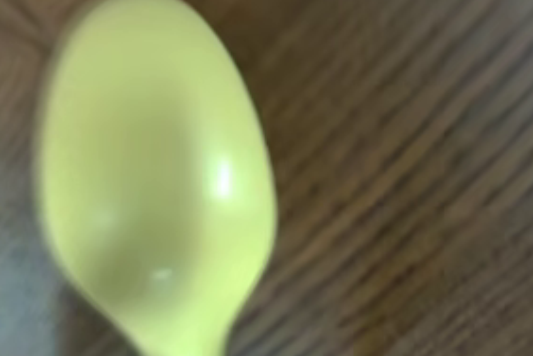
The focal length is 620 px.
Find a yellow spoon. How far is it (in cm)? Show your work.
Position in the image: (157, 209)
Edges: (55, 255), (267, 255)
Size in the image = 267 - 55 = 212 px
Real size ~ 3.3 cm
Distance = focal length * real size / size in the image = 620 * 3.3 / 212 = 9.7 cm
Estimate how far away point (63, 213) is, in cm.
9.3
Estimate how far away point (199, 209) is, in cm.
8.9
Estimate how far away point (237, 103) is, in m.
0.088
